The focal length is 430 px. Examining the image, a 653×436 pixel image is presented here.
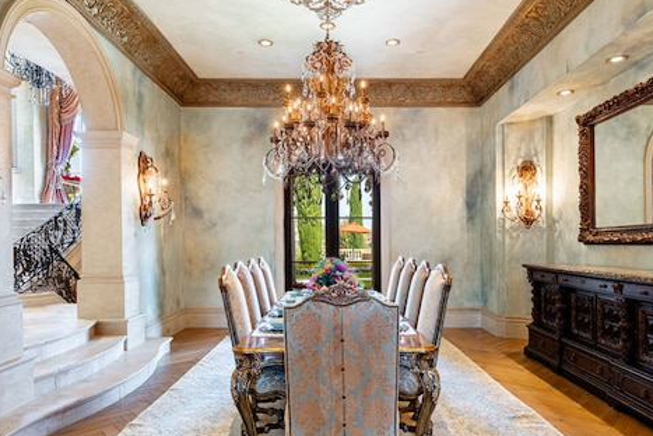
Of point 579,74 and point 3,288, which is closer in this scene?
point 3,288

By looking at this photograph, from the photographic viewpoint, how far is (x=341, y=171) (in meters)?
4.43

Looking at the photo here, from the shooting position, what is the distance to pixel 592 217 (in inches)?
197

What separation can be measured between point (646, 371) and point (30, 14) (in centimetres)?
548

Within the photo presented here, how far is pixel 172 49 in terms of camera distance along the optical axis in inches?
214

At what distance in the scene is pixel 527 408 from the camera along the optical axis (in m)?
3.52

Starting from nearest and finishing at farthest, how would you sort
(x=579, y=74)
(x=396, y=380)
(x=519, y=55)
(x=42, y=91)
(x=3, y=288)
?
(x=396, y=380) < (x=3, y=288) < (x=579, y=74) < (x=519, y=55) < (x=42, y=91)

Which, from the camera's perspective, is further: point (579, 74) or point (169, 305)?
point (169, 305)

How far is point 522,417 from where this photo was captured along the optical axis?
3.34m

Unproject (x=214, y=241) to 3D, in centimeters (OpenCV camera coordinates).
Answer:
(-177, 37, 665)

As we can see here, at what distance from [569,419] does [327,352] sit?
8.29ft

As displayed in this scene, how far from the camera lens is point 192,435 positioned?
2875 millimetres

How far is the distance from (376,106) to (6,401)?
593 centimetres

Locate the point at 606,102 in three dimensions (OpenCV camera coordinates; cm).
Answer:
(276, -113, 472)

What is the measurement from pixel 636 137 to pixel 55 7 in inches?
207

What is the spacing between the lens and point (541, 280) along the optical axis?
5.04 metres

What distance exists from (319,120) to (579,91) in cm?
312

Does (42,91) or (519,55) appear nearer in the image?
(519,55)

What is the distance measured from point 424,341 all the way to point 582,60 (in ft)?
10.4

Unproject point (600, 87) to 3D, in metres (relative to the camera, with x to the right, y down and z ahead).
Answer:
(2.84, -1.35, 4.96)

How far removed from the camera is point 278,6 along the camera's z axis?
450cm

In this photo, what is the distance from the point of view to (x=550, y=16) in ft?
15.3

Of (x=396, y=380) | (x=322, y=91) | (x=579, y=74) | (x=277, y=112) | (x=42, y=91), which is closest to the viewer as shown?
(x=396, y=380)
